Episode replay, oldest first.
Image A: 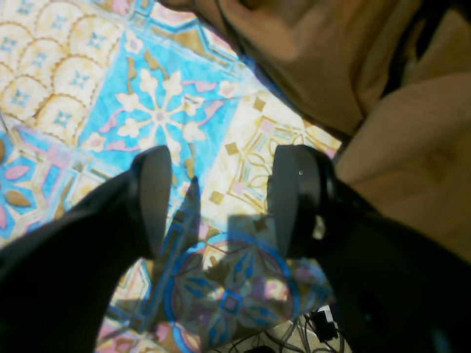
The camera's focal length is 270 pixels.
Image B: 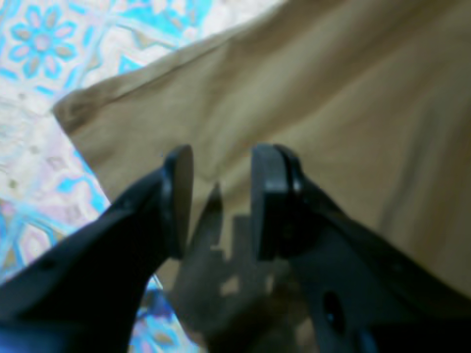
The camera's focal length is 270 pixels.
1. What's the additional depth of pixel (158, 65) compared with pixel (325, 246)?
~15 cm
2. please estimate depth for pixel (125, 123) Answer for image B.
~22 cm
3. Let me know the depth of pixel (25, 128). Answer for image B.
~23 cm
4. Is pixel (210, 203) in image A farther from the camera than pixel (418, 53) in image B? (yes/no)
No
